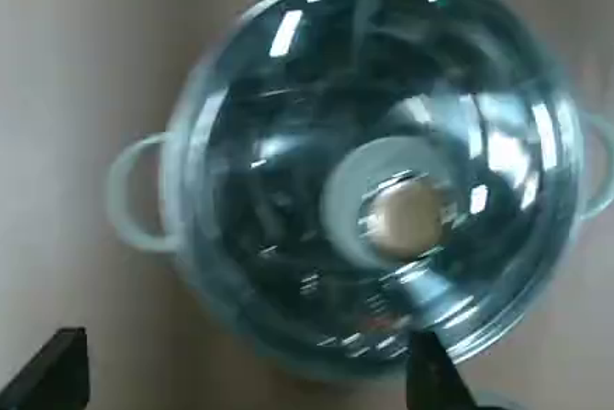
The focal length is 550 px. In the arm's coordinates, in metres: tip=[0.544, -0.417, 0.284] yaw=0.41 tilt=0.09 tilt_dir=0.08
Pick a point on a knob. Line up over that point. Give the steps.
Knob: pixel (398, 216)
Where the gripper would land: (245, 195)
Error right in the picture ~ 0.067 m
Error up in the picture ~ 0.012 m (measured parallel to the ground, though from here the point appears below the landing spot)
Picture right, in the arm's axes = (cos(yaw), sin(yaw)) = (cos(0.41), sin(0.41)) = (0.917, 0.399)
Picture up, in the arm's axes = (-sin(yaw), cos(yaw)) = (-0.399, 0.917)
Move = error right * picture right + error up * picture up = 0.067 * (0.917, 0.399) + 0.012 * (-0.399, 0.917) = (0.057, 0.038) m
Target = tip + move = (0.544, -0.417) + (0.057, 0.038) = (0.601, -0.379) m
Distance to move = sqrt(0.057**2 + 0.038**2) = 0.069 m
Already lined up (within 0.02 m)? 0.069 >= 0.02, so no
